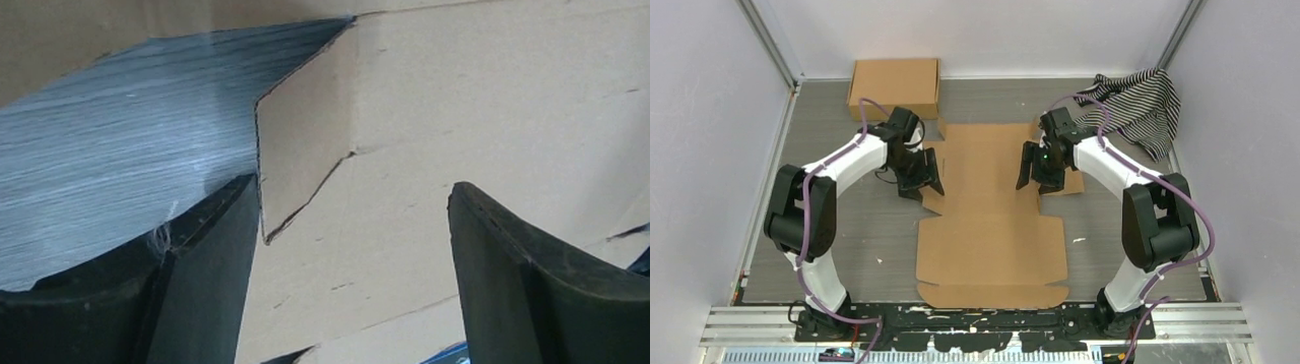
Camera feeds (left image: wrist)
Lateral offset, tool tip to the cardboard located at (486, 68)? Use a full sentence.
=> Lining my fingers up with the cardboard located at (486, 68) takes a sideways move of 5.6 centimeters right.
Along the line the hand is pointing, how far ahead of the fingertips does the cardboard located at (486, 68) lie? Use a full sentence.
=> Measured along the approach axis, the fingertips are short of the cardboard located at (486, 68) by 6.9 centimeters.
